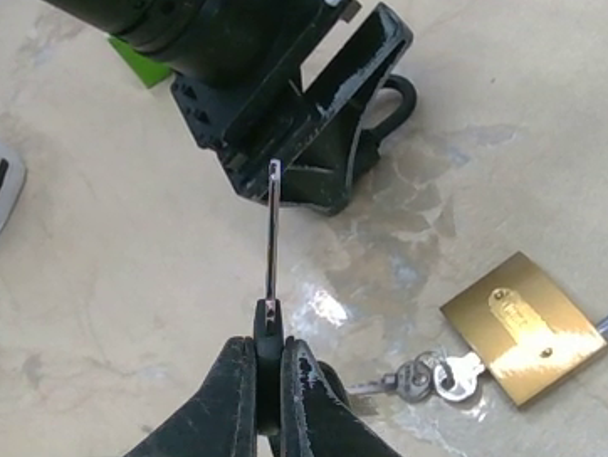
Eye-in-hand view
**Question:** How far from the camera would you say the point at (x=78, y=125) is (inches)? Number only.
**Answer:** 20.0

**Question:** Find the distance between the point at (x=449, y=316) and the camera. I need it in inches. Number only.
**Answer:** 11.7

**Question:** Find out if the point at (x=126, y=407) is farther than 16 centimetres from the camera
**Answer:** yes

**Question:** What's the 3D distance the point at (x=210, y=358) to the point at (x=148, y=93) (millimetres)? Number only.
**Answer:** 228

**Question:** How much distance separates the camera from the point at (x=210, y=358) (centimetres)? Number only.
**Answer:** 35.4

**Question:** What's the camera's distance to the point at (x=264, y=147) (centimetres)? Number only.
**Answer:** 29.6

